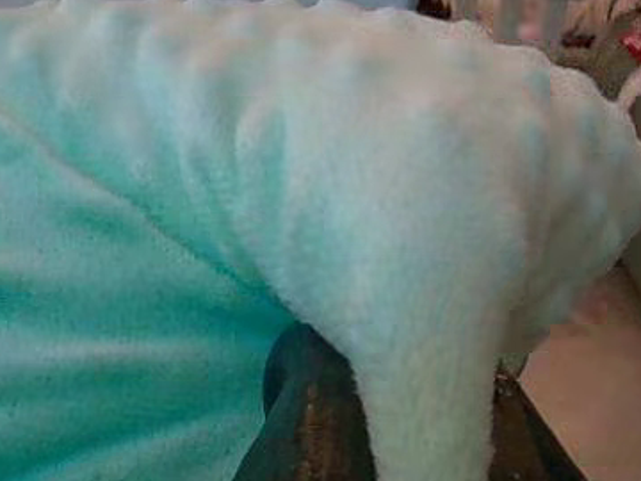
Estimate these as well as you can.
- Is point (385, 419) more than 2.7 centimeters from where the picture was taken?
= yes
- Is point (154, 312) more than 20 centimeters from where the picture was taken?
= no
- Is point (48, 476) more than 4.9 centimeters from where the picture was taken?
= yes
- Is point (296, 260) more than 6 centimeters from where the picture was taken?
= yes
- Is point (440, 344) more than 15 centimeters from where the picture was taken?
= no
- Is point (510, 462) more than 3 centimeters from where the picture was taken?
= yes
